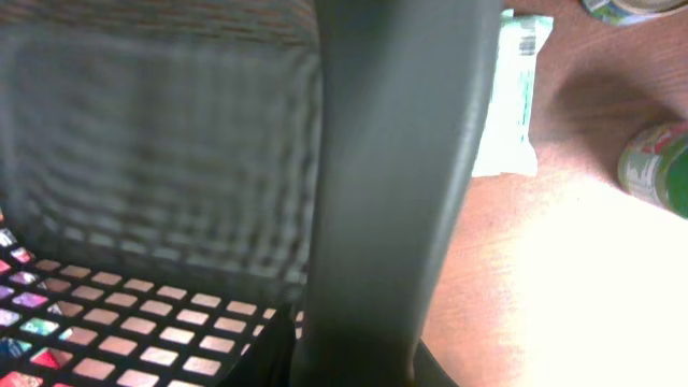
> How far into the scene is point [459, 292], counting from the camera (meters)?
Looks like 0.339 m.
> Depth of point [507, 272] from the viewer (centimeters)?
Estimated at 32.6 cm.
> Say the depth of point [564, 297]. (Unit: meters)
Estimated at 0.322 m.
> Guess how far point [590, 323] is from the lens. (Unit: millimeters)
324 mm, roughly.
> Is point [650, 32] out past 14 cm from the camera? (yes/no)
yes
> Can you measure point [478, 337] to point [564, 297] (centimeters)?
approx 8.9 cm
